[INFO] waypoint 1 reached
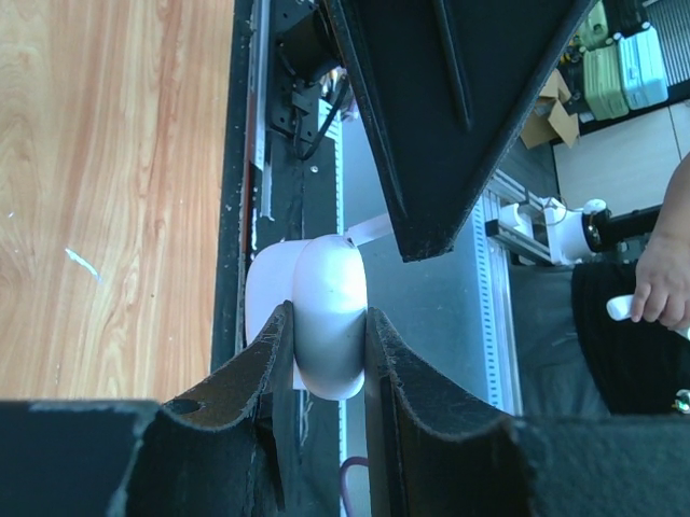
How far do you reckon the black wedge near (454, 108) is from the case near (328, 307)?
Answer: 64mm
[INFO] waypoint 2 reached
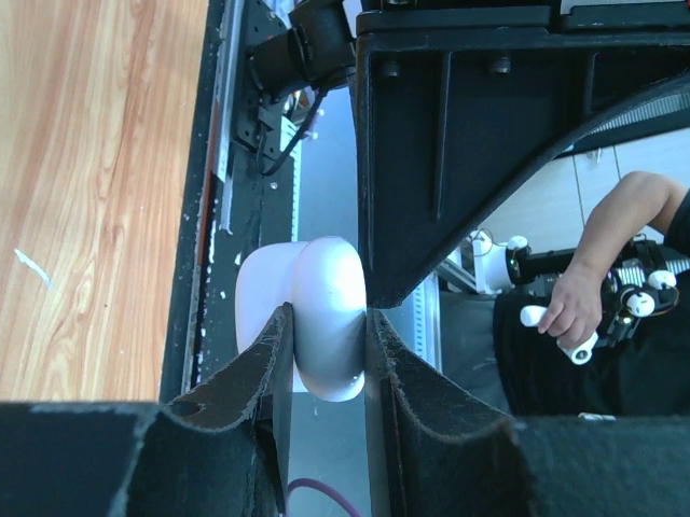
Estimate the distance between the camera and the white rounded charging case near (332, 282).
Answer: 136mm
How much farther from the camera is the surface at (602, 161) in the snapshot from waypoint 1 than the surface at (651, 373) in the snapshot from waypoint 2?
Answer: 2698mm
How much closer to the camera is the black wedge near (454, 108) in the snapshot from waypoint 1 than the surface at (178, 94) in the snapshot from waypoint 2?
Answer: 328mm
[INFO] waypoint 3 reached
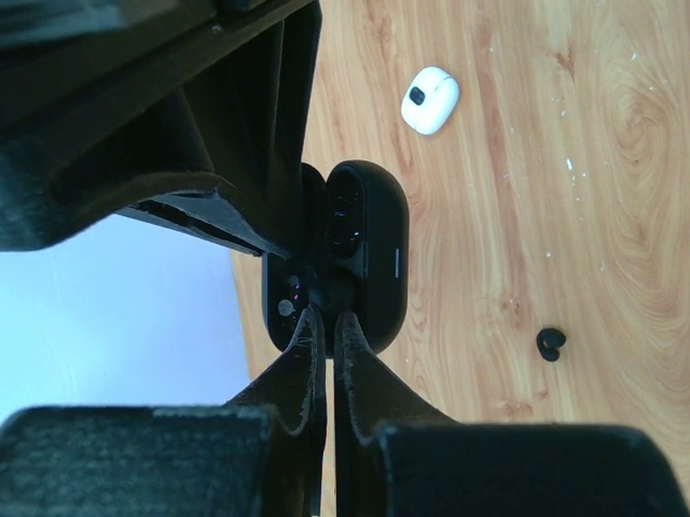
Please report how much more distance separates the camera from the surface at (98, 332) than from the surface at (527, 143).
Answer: 192mm
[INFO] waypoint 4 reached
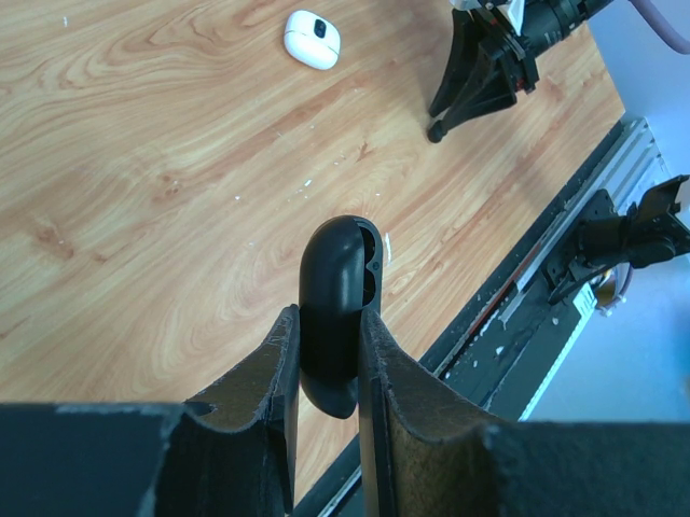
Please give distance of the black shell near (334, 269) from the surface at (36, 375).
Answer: 267mm
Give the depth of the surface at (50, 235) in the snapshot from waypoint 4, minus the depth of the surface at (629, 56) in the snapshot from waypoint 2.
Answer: 197mm
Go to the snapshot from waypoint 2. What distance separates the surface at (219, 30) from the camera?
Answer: 504mm
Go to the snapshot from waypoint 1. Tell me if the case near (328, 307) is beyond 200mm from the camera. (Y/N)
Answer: N
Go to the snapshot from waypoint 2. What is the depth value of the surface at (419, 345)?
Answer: 827mm
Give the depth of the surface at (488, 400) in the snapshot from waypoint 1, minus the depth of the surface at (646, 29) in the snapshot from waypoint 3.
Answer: 438mm
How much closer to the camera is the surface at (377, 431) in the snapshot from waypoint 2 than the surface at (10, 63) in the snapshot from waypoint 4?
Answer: 200mm
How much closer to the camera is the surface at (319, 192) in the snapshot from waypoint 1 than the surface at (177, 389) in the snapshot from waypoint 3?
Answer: 88mm
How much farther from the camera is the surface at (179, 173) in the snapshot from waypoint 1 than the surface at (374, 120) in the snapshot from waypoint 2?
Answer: 276mm
